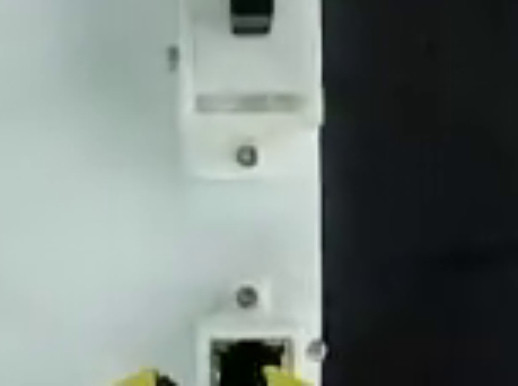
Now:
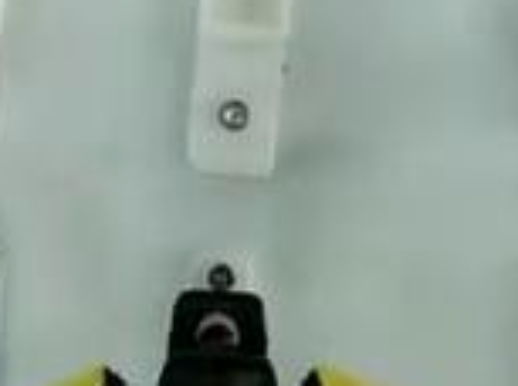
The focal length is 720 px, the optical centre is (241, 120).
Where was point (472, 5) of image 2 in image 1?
[100, 342]
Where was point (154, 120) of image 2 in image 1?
out of view
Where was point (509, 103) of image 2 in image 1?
out of view
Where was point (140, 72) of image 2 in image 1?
out of view
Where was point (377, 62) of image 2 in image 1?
out of view
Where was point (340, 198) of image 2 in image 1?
out of view
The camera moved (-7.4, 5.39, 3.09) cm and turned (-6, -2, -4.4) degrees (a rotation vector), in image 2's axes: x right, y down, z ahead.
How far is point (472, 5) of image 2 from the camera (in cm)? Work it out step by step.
Match in image 1: (100, 342)
Lens distortion: too large to triangulate
Estimated depth ≈ 13.2 cm
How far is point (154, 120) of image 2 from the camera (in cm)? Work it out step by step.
Match in image 1: out of view, so can't triangulate
Estimated depth ≈ 13.0 cm
